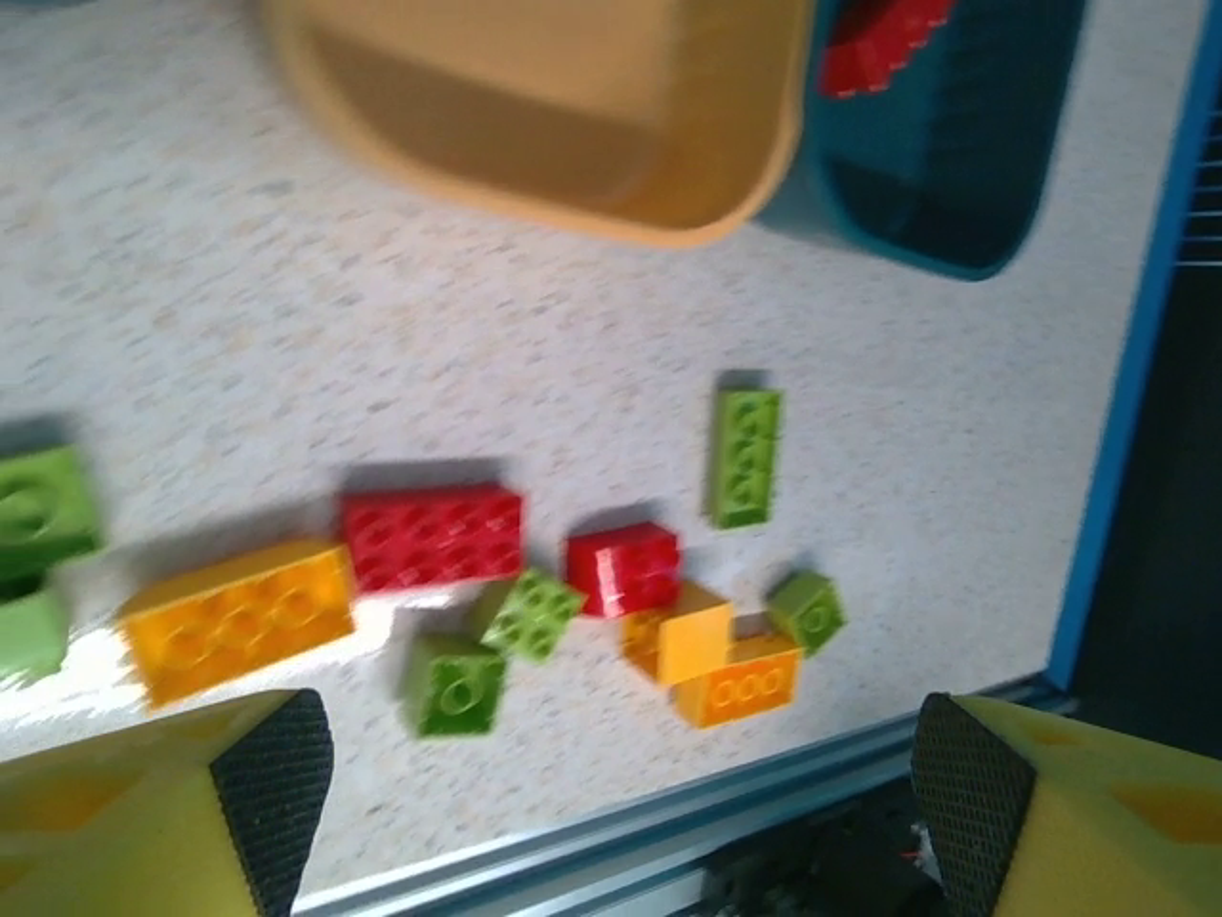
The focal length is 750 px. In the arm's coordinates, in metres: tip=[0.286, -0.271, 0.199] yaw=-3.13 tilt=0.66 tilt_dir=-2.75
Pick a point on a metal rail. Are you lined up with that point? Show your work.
Metal rail: pixel (764, 784)
Spot straight below the gripper: (291, 448)
Gap right in the image ≈ 0.233 m
Gap up in the image ≈ -0.230 m
Image right, in the arm's axes = (cos(yaw), sin(yaw)) = (cos(-3.13), sin(-3.13)) = (-1.000, -0.012)
Image up, in the arm's axes = (-sin(yaw), cos(yaw)) = (0.012, -1.000)
Move = gap right × image right + gap up × image up = 0.233 × (-1.000, -0.012) + (-0.230) × (0.012, -1.000) = (-0.236, 0.227) m
Goal = tip + move = (0.286, -0.271) + (-0.236, 0.227) = (0.050, -0.044) m
Distance to move = √((-0.236)² + 0.227²) = 0.327 m
Lined up (within 0.02 m)? 0.327 ≥ 0.02, so no
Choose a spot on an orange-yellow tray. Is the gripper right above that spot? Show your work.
Orange-yellow tray: pixel (554, 115)
Spot straight below the gripper: (291, 448)
Gap right in the image ≈ 0.097 m
Gap up in the image ≈ 0.111 m
Image right, in the arm's axes = (cos(yaw), sin(yaw)) = (cos(-3.13), sin(-3.13)) = (-1.000, -0.012)
Image up, in the arm's axes = (-sin(yaw), cos(yaw)) = (0.012, -1.000)
Move = gap right × image right + gap up × image up = 0.097 × (-1.000, -0.012) + 0.111 × (0.012, -1.000) = (-0.096, -0.112) m
Goal = tip + move = (0.286, -0.271) + (-0.096, -0.112) = (0.190, -0.383) m
Distance to move = √((-0.096)² + (-0.112)²) = 0.148 m
Lined up (within 0.02 m)? 0.148 ≥ 0.02, so no
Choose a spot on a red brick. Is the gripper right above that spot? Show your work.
Red brick: pixel (432, 537)
Spot straight below the gripper: (291, 448)
Gap right in the image ≈ 0.038 m
Gap up in the image ≈ -0.031 m
Image right, in the arm's axes = (cos(yaw), sin(yaw)) = (cos(-3.13), sin(-3.13)) = (-1.000, -0.012)
Image up, in the arm's axes = (-sin(yaw), cos(yaw)) = (0.012, -1.000)
Move = gap right × image right + gap up × image up = 0.038 × (-1.000, -0.012) + (-0.031) × (0.012, -1.000) = (-0.038, 0.031) m
Goal = tip + move = (0.286, -0.271) + (-0.038, 0.031) = (0.248, -0.240) m
Distance to move = √((-0.038)² + 0.031²) = 0.049 m
Lined up (within 0.02 m)? 0.049 ≥ 0.02, so no
